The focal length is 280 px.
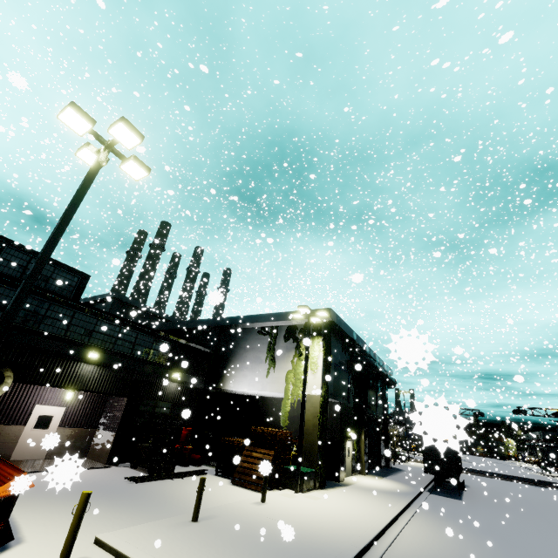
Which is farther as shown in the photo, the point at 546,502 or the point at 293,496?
the point at 546,502

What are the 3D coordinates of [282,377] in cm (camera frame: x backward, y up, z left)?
(-2014, -714, -28)

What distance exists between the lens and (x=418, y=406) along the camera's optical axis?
0.92m

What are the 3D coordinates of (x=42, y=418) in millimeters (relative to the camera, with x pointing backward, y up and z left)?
(-14844, -7399, 12594)

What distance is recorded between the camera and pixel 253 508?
1100cm

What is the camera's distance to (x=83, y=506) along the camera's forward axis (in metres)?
6.42

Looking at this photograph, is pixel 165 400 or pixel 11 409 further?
pixel 165 400

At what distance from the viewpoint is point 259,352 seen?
2216 centimetres

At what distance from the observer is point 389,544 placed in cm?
981

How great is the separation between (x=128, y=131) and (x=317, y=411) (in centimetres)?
1701

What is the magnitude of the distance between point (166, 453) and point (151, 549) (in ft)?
30.2

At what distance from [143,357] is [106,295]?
24.3m

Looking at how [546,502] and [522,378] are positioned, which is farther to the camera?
[546,502]

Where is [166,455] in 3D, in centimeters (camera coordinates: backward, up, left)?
(-1515, -959, 608)

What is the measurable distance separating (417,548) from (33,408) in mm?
18505

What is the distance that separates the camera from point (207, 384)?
22906mm

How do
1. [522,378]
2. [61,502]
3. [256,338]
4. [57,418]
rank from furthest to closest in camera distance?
[256,338]
[57,418]
[61,502]
[522,378]

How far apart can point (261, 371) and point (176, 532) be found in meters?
13.3

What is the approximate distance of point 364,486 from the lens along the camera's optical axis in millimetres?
18312

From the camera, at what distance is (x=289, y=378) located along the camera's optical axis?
1975cm

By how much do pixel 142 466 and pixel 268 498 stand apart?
7.33 metres

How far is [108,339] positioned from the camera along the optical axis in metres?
16.4

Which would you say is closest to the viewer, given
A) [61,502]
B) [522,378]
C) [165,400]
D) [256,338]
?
[522,378]
